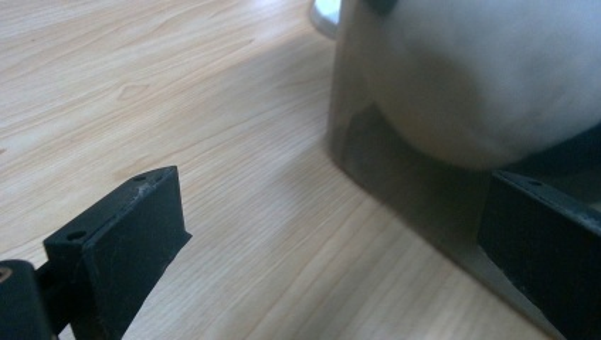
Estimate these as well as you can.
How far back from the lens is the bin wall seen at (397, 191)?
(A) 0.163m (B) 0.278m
(A)
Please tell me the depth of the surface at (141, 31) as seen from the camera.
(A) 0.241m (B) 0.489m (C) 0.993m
(A)
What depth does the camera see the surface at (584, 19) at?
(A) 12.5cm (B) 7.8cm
(B)
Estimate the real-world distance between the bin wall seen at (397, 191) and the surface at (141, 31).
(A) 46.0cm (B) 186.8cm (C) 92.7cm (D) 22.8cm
(D)
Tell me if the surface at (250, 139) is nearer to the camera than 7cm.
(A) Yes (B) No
(B)
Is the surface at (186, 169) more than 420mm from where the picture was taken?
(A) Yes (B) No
(B)
